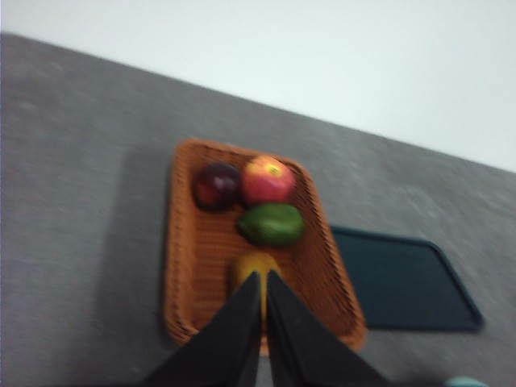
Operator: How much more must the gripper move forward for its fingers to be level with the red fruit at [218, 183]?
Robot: 316 mm.
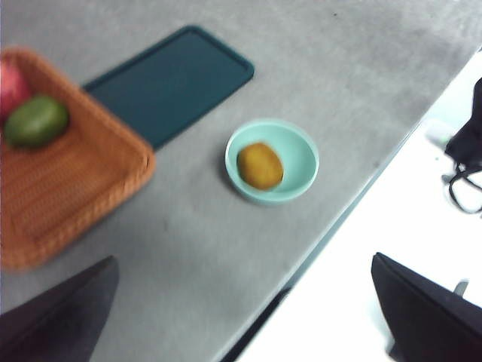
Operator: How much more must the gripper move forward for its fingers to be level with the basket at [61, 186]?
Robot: 298 mm.
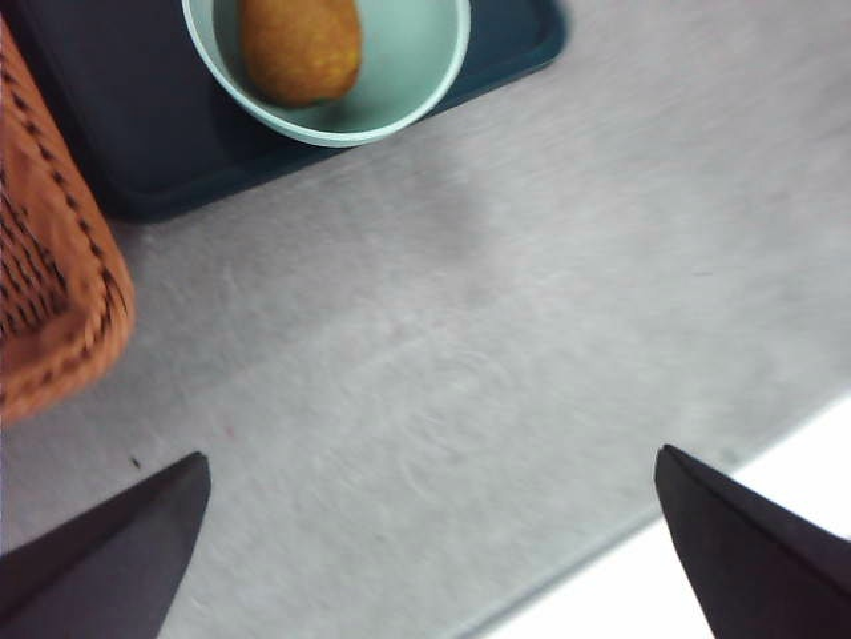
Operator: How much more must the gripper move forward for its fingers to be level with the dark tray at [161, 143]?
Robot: 197 mm.
